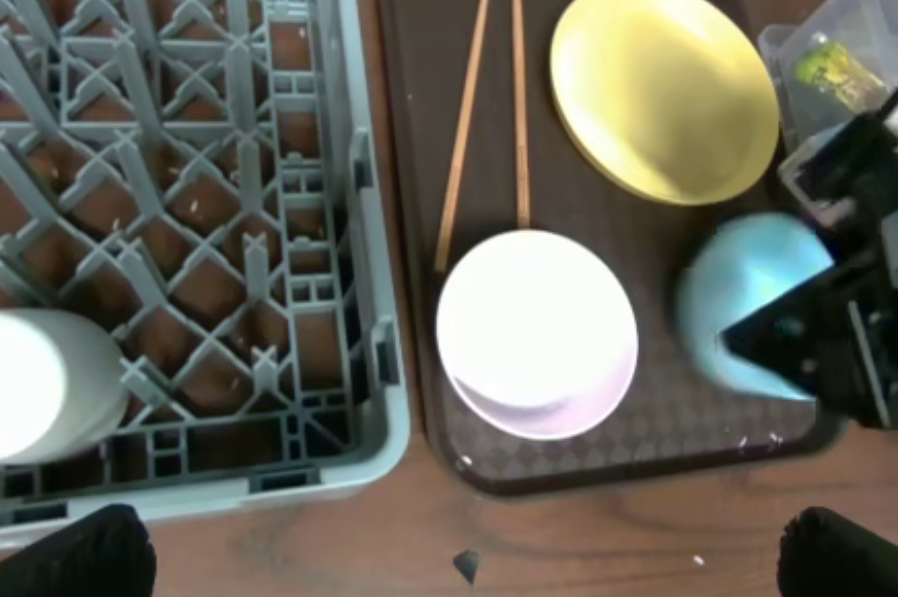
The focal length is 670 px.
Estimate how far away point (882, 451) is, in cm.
47.3
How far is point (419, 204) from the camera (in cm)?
42.6
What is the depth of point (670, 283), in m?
0.46
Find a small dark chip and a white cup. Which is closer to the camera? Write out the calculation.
Small dark chip: at (464, 565), depth: about 37.9 cm
White cup: at (1, 383), depth: about 24.9 cm
Compare the depths: 24.9 < 37.9
Closer to the camera: white cup
